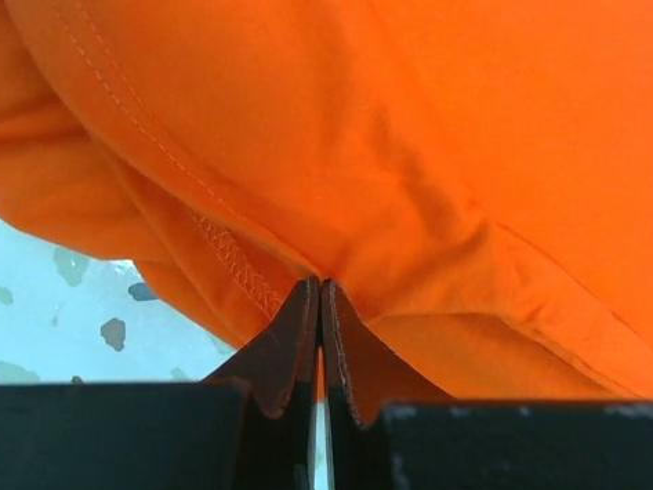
The spot at (341, 28) sits 16 centimeters from the camera.
The spot at (616, 206) sits 18 centimeters from the camera.
The spot at (232, 217) sits 16 centimeters from the camera.
The spot at (207, 184) sits 16 centimeters from the camera.
The spot at (561, 182) sits 18 centimeters from the camera.
The spot at (224, 83) sits 16 centimeters from the camera.
Measured from the camera, the spot at (113, 10) is 15 centimeters away.
Measured point to point, the spot at (341, 28) and the spot at (616, 206) are 11 centimeters apart.
